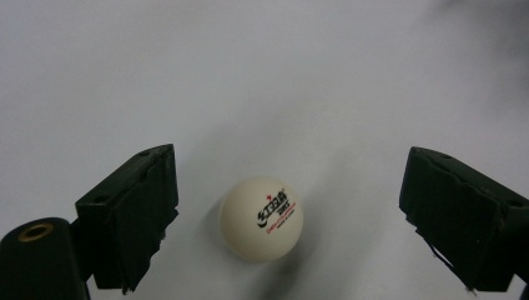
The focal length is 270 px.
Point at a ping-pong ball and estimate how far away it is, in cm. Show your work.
Pixel: (261, 213)
Edges: (261, 176), (261, 261)
Span in pixels = 261 - 176 = 85 px
Physical span ~ 3.7 cm
Distance = focal length * physical span / span in pixels = 270 * 3.7 / 85 = 11.8 cm
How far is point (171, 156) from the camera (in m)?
0.093
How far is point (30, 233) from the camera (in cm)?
6.1
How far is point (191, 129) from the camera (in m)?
0.174
